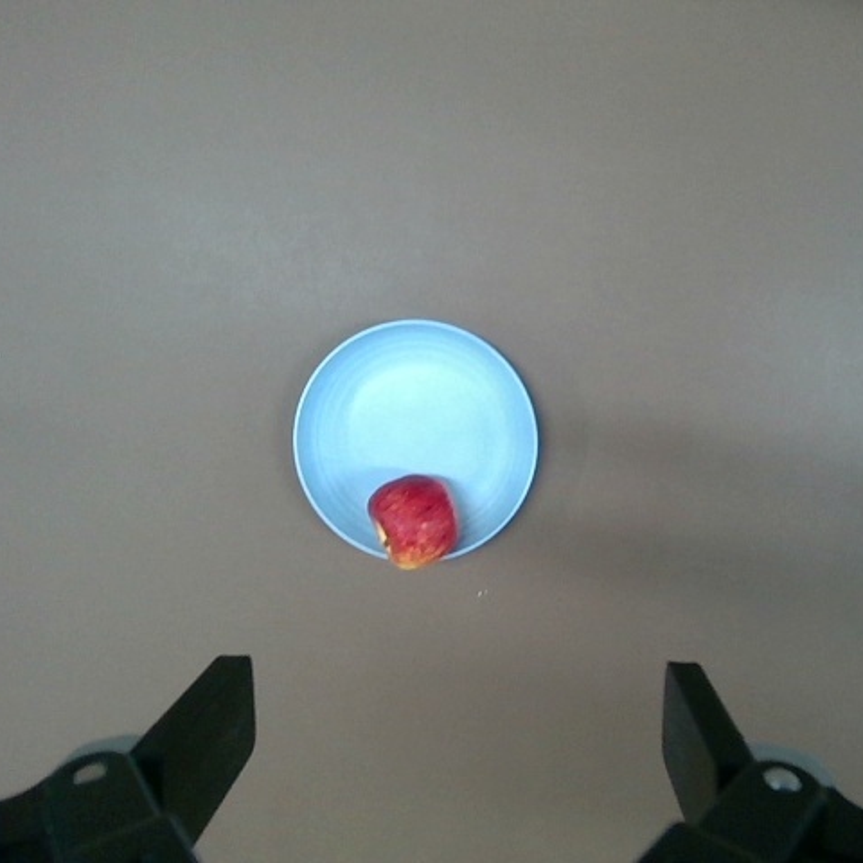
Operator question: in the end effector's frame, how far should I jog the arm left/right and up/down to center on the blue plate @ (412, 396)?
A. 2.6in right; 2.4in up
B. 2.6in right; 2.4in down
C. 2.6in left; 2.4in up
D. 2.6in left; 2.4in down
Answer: C
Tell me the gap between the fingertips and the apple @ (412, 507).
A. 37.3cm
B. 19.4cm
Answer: A
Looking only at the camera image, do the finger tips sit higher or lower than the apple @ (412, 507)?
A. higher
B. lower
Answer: B
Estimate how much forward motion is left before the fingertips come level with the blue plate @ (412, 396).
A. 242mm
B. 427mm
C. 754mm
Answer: B
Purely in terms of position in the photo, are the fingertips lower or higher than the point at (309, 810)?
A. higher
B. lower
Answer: A
